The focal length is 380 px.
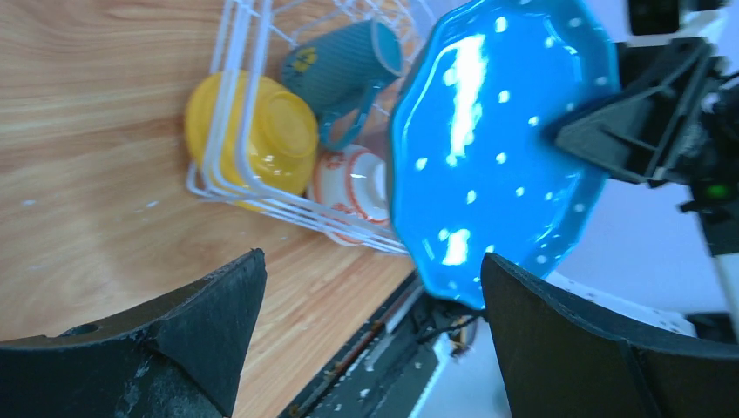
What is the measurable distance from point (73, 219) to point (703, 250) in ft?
2.83

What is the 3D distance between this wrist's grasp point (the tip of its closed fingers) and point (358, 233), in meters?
0.24

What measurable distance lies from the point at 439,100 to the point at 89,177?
238 mm

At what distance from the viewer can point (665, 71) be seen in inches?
9.72

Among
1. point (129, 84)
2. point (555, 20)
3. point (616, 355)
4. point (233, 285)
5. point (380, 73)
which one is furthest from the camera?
point (380, 73)

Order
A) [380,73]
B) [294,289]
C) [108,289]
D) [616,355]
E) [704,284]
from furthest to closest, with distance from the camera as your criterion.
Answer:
[704,284] → [294,289] → [380,73] → [108,289] → [616,355]

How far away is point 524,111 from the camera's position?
239 mm

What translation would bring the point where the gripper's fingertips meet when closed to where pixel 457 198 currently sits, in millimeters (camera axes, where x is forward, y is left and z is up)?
(79, -50, 26)

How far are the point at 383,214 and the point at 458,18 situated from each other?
22.3 centimetres

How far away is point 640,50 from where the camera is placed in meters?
0.28

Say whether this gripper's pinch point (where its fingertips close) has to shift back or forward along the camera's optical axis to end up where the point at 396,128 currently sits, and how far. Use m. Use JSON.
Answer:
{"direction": "forward", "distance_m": 0.040}

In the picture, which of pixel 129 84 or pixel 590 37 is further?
pixel 129 84

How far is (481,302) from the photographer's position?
9.52 inches

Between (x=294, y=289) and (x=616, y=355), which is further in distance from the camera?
(x=294, y=289)

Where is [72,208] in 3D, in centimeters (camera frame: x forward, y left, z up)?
(24.2, 19.8, 0.3)

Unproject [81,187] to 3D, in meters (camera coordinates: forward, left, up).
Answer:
(0.248, 0.197, 0.017)

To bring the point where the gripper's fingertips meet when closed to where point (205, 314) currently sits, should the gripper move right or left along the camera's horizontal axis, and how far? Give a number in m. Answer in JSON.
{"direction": "left", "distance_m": 0.041}

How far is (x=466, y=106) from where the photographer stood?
0.708 feet

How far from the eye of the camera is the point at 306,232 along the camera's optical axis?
40.0cm

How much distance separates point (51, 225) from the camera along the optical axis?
23.2 centimetres

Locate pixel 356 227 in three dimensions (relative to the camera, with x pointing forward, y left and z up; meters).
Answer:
(0.378, 0.019, -0.015)

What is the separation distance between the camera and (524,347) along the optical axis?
0.346ft

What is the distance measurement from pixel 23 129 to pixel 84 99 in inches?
1.65

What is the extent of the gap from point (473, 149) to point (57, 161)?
26.5cm

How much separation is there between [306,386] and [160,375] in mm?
322

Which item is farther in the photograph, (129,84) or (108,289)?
(129,84)

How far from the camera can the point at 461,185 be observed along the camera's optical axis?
22.8 cm
